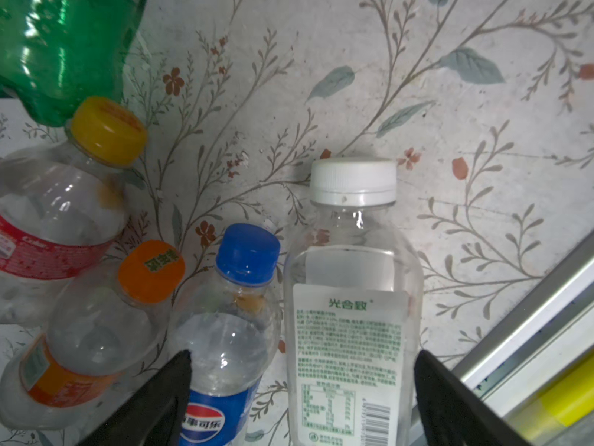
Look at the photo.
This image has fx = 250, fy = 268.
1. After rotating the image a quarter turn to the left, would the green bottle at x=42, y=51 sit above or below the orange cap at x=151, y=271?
below
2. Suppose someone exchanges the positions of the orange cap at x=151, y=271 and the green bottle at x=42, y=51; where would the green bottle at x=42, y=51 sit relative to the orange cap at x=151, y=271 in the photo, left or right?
right
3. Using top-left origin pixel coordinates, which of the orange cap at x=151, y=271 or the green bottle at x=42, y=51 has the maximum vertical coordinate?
the orange cap
